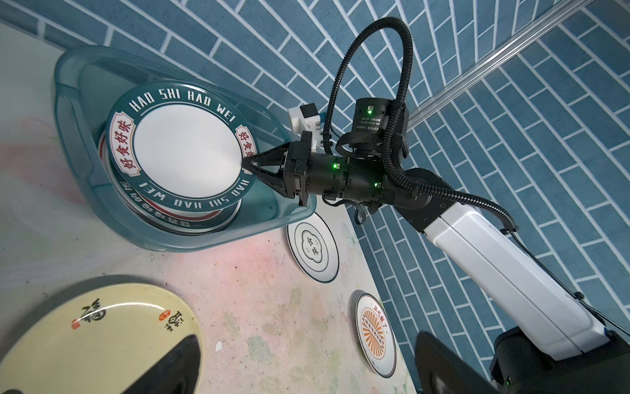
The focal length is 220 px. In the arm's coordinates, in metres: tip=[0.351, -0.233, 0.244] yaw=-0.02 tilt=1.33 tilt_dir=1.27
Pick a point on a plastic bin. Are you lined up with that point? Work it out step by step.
Plastic bin: pixel (78, 136)
Spot straight below the gripper: (130, 385)
Gap right in the image ≈ -0.140 m
Gap up in the image ≈ 0.155 m
Image right, in the arm's axes = (cos(yaw), sin(yaw)) = (cos(-0.02), sin(-0.02)) = (1.000, -0.020)
Image up, in the arm's axes = (-sin(yaw), cos(yaw)) = (0.020, 1.000)
Move = gap right × image right + gap up × image up = -0.140 × (1.000, -0.020) + 0.155 × (0.020, 1.000) = (-0.137, 0.158) m
Goal = tip + move = (0.351, -0.233) + (-0.137, 0.158) = (0.214, -0.075) m
Length of the move = √((-0.137)² + 0.158²) = 0.209 m
Lined up (within 0.02 m)? 0.209 ≥ 0.02, so no
